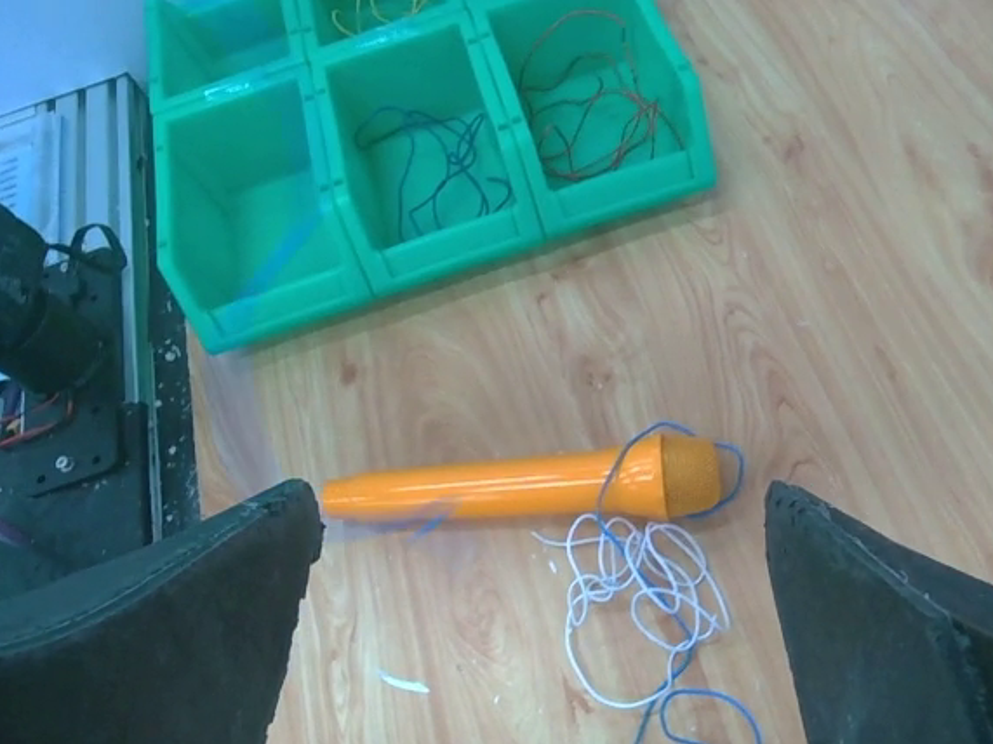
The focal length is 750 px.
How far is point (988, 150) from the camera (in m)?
0.507
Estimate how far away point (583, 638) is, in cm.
41.5
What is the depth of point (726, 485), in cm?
43.9
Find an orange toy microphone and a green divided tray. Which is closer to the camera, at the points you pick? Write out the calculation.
Orange toy microphone: at (668, 478), depth ≈ 39.8 cm
Green divided tray: at (402, 138), depth ≈ 59.4 cm
Comparison: 39.8 < 59.4
Answer: orange toy microphone
